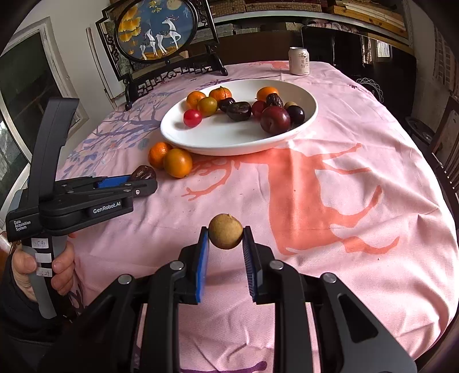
**Question:** If both were identical tools, which would look smaller to this wrist camera, the orange located at (177, 159) or the small round tan-brown fruit located at (225, 229)?
**Answer:** the orange

**Question:** Raising the minimum range of a depth filter until one of the small round tan-brown fruit located at (225, 229) or the orange located at (177, 159) is dropped, which goes first?
**Answer:** the small round tan-brown fruit

